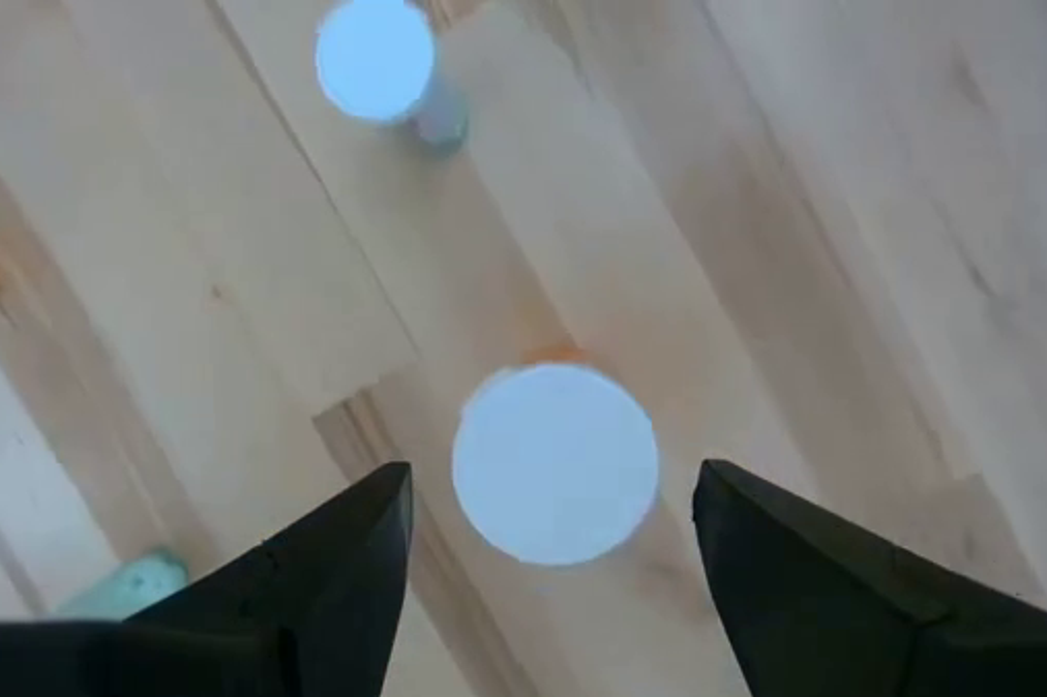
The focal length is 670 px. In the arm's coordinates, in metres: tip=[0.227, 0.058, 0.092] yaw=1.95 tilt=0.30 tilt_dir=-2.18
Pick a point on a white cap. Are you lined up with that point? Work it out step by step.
White cap: at (557, 462)
Where the gripper would land: (572, 445)
Gap right in the picture ≈ -0.004 m
Gap up in the picture ≈ -0.004 m
Picture right, in the arm's axes = (cos(yaw), sin(yaw)) = (cos(1.95), sin(1.95)) = (-0.370, 0.929)
Picture up, in the arm's axes = (-sin(yaw), cos(yaw)) = (-0.929, -0.370)
Move = gap right × picture right + gap up × picture up = -0.004 × (-0.370, 0.929) + (-0.004) × (-0.929, -0.370) = (0.005, -0.002) m
Goal = tip + move = (0.227, 0.058) + (0.005, -0.002) = (0.232, 0.056) m
Distance to move = √(0.005² + (-0.002)²) = 0.005 m
Lined up (within 0.02 m)? 0.005 < 0.02, so yes
